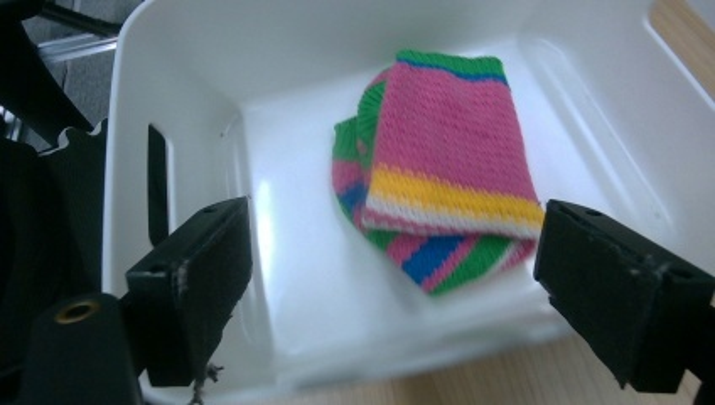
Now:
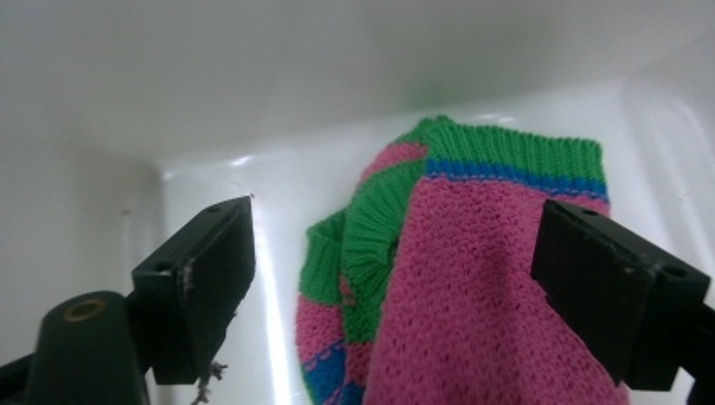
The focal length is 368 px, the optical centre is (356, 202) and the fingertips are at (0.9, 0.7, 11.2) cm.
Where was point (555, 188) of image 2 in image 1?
[474, 79]
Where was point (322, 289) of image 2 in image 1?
[347, 152]
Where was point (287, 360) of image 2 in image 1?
[328, 194]
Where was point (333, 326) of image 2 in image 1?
[354, 171]
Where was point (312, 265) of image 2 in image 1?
[339, 142]
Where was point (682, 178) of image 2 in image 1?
[559, 81]
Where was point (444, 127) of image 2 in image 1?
[407, 51]
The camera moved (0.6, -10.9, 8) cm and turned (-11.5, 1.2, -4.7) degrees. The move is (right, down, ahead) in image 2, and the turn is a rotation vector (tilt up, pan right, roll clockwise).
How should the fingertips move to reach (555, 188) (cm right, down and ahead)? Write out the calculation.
In image 1: (474, 79)
Lens distortion: small
With the camera's turn undone = (474, 79) rotated by (11.5, -1.2, 4.7) degrees = (490, 2)
Parallax in y = 2 − 188 = -186 px
Pixels from centre = 2 − 202 = -200 px
Depth = (focal length × move down − pixels from centre × move ahead) / parallax = (368 × (-10.9) − (-200) × 8) / (-186) = (-4011.2 − (-1600)) / (-186) = -2411.2 / (-186) = 13.0 cm
Right of the camera = (x − centre x) × depth / focal length = (555 − 356) × 13.0 / 368 = 7.0 cm
Down from the camera = (y − centre y) × depth / focal length = (188 − 202) × 13.0 / 368 = -0.5 cm
Offset = (right, down, depth) − fingertips = (7.0, -0.5, 13.0) − (0.9, 0.7, 11.2) = (6.1, -1.2, 1.8) cm
Would closing now pinch that exact spot? no
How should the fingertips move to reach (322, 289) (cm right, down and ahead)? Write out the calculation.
In image 1: (347, 152)
Lens distortion: small
With the camera's turn undone = (347, 152) rotated by (11.5, -1.2, 4.7) degrees = (346, 73)
Parallax in y = 73 − 289 = -216 px
Pixels from centre = 73 − 202 = -129 px
Depth = (focal length × move down − pixels from centre × move ahead) / parallax = (368 × (-10.9) − (-129) × 8) / (-216) = (-4011.2 − (-1032)) / (-216) = -2979.2 / (-216) = 13.8 cm
Right of the camera = (x − centre x) × depth / focal length = (322 − 356) × 13.8 / 368 = -1.3 cm
Down from the camera = (y − centre y) × depth / focal length = (289 − 202) × 13.8 / 368 = 3.3 cm
Offset = (right, down, depth) − fingertips = (-1.3, 3.3, 13.8) − (0.9, 0.7, 11.2) = (-2.2, 2.6, 2.6) cm
Would closing now pinch that exact spot? no
